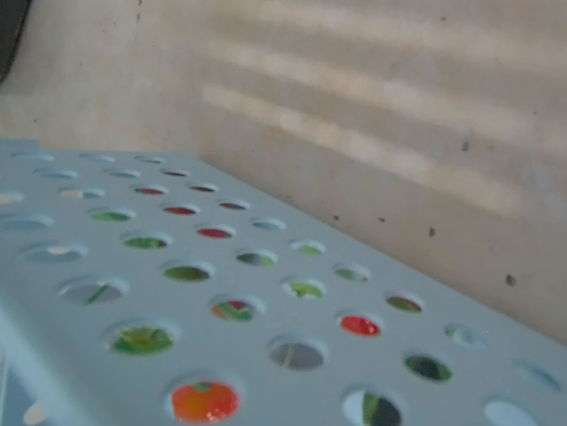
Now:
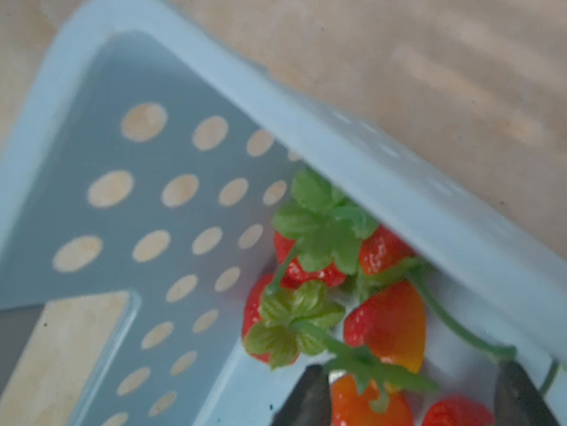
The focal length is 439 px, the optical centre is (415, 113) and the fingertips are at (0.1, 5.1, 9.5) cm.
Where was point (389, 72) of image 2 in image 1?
[203, 112]
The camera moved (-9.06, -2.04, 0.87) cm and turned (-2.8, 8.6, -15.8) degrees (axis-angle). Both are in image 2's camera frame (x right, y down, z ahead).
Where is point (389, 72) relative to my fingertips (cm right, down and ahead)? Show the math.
Match in image 1: (203, 112)
Lens distortion: small
Without the rotation = (203, 112) rotated by (2.8, -8.6, 15.8) degrees = (127, 17)
Shift in x = 127 − 389 = -262 px
Pixels from centre = 127 − 415 = -288 px
Depth = (focal length × move right − pixels from centre × move ahead) ÷ shift = (439 × (-9.06) − (-288) × 0.87) ÷ (-262) = (-3977.34 − (-250.56)) ÷ (-262) = -3726.78 ÷ (-262) = 14.2 cm
Right of the camera = (x − centre x) × depth ÷ focal length = (389 − 415) × 14.2 ÷ 439 = -0.8 cm
Down from the camera = (y − centre y) × depth ÷ focal length = (72 − 113) × 14.2 ÷ 439 = -1.3 cm
From the fingertips = (right, down, depth) − fingertips = (-0.8, -1.3, 14.2) − (0.1, 5.1, 9.5) = (-0.9, -6.4, 4.7) cm
Would closing now pinch that exact spot? no
